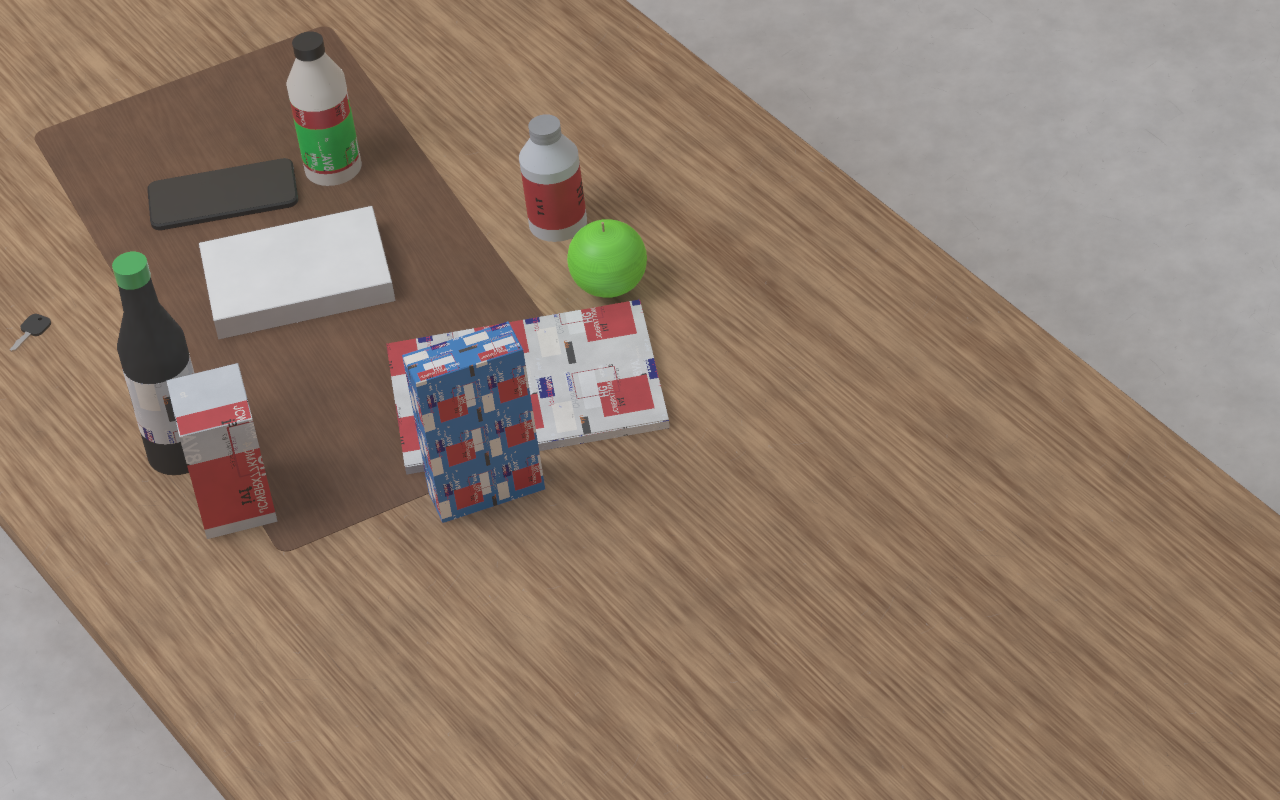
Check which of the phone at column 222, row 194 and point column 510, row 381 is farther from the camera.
the phone at column 222, row 194
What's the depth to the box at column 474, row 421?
roughly 9.0 feet
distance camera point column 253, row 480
roughly 9.2 feet
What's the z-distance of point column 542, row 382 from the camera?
roughly 9.6 feet
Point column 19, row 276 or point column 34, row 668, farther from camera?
point column 34, row 668
